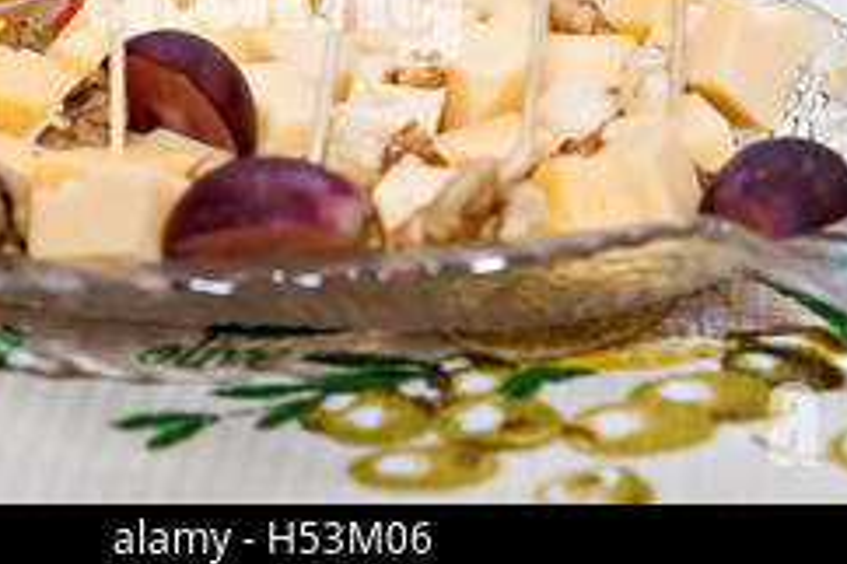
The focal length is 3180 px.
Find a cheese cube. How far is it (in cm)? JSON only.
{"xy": [621, 183], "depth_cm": 46.2}
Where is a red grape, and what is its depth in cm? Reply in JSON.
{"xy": [267, 211], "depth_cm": 44.4}
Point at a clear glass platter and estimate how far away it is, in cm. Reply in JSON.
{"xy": [351, 289], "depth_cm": 44.1}
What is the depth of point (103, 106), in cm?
48.4
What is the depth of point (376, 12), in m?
0.516
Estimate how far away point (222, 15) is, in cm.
52.6
